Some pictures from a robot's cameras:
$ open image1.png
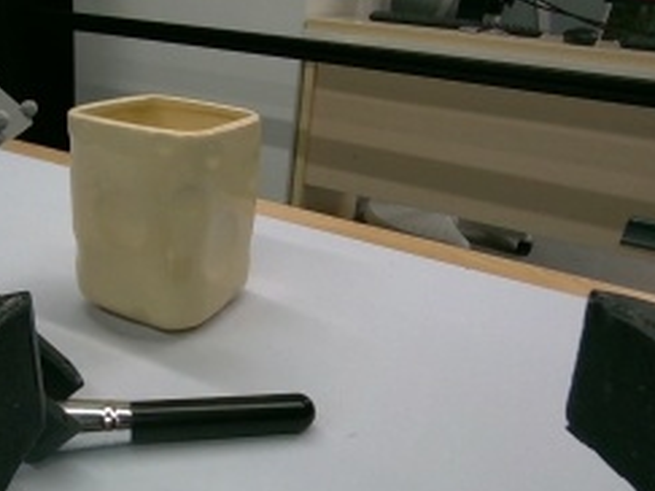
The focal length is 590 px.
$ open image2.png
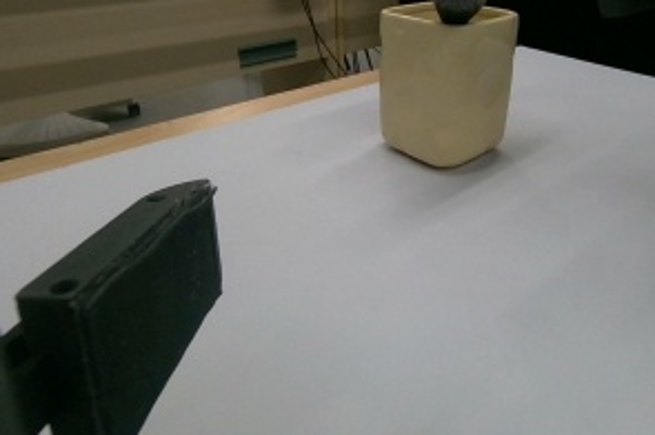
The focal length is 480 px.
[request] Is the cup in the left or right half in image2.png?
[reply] right
